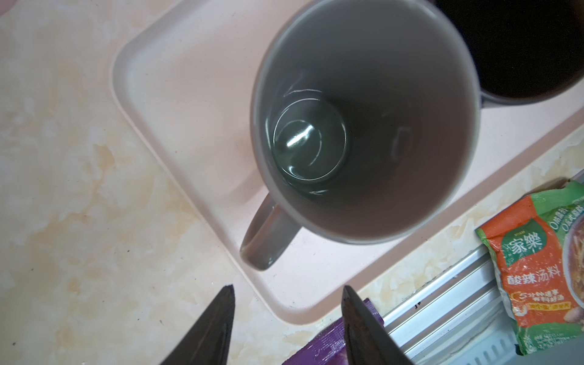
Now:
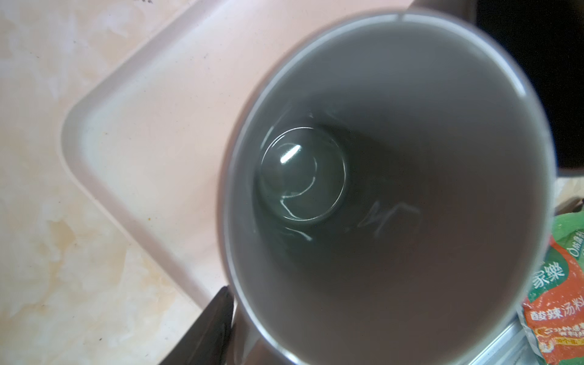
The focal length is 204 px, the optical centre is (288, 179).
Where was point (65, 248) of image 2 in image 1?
[106, 169]
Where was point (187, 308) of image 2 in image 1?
[204, 236]
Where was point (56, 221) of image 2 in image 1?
[101, 146]
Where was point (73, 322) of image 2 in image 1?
[107, 233]
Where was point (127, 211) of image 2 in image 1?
[159, 142]
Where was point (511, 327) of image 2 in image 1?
[489, 292]
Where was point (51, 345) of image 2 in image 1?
[89, 250]
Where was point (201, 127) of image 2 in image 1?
[225, 76]
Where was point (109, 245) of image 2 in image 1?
[141, 171]
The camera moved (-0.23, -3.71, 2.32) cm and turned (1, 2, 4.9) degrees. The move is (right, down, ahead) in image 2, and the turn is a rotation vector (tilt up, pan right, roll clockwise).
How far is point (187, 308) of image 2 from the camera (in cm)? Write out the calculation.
Same point in image 1: (204, 236)
Lens distortion: small, but non-square pixels can throw off triangulation
Depth ~ 15.7 cm
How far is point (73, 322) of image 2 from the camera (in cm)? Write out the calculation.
Same point in image 1: (107, 233)
Lens distortion: small, but non-square pixels can throw off triangulation
Depth ~ 14.8 cm
